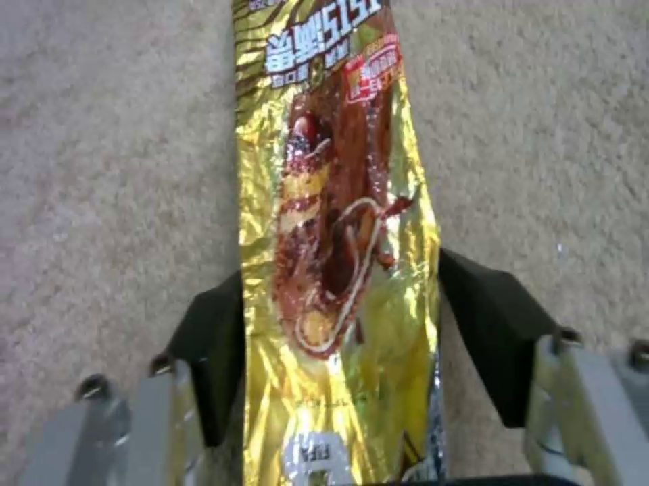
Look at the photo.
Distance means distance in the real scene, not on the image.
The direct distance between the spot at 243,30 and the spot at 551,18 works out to 15.3 centimetres.
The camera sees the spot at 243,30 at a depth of 16.2 centimetres.
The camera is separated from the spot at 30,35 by 17.1 centimetres.
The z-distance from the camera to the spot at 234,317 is 10.6 centimetres.
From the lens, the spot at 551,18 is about 16.4 centimetres away.
